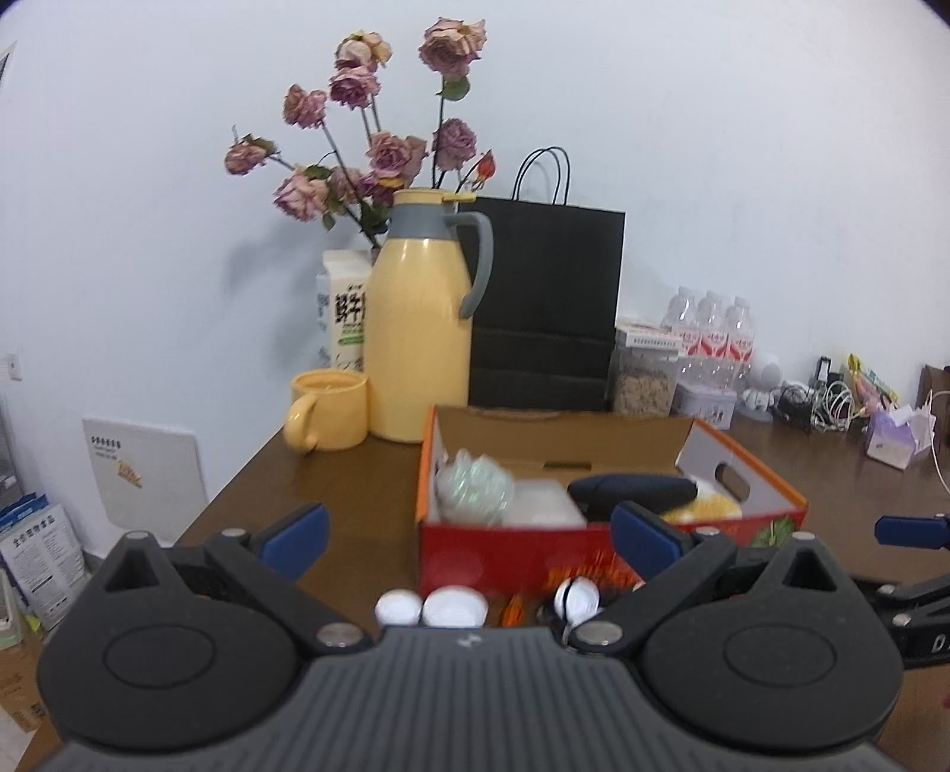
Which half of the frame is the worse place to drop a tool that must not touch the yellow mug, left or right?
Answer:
left
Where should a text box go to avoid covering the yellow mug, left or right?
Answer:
right
